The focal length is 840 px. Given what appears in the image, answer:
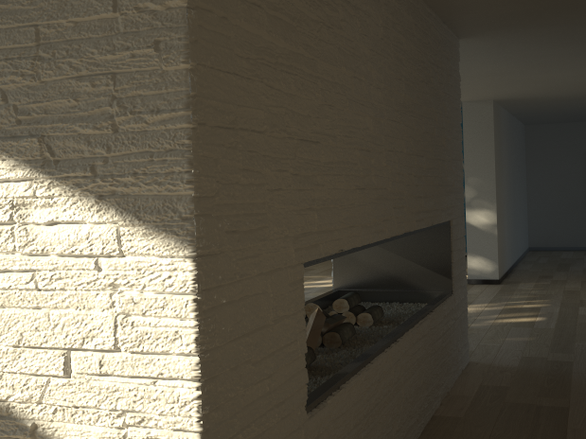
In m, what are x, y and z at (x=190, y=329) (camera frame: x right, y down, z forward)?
(-0.20, 0.22, 1.65)

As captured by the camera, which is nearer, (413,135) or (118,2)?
(118,2)

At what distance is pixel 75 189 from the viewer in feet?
5.63

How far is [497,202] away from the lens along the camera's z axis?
29.8 feet

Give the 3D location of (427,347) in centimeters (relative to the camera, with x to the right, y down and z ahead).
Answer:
(61, 59, 390)

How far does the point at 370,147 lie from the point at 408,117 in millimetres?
704

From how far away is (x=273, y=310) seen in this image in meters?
2.01

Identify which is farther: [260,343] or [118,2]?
[260,343]

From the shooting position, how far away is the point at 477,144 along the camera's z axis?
9023mm

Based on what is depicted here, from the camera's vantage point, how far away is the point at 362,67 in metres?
2.87

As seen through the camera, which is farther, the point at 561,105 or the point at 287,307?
the point at 561,105

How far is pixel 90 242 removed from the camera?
1.71m

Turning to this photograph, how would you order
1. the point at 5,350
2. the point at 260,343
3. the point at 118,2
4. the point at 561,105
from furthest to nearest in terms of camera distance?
the point at 561,105 → the point at 260,343 → the point at 5,350 → the point at 118,2

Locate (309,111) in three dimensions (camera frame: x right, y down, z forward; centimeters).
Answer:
(4, -30, 233)

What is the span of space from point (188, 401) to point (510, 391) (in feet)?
10.3

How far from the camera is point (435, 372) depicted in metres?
4.09

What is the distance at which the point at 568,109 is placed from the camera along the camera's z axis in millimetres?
10564

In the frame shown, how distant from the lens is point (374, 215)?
2990mm

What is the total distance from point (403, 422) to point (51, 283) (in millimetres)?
1993

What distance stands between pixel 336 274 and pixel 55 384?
3.24 m

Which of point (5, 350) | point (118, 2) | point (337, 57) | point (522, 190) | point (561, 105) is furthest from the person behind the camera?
point (522, 190)

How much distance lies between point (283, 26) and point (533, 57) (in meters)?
4.28

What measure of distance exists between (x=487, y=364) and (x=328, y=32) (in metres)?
3.12
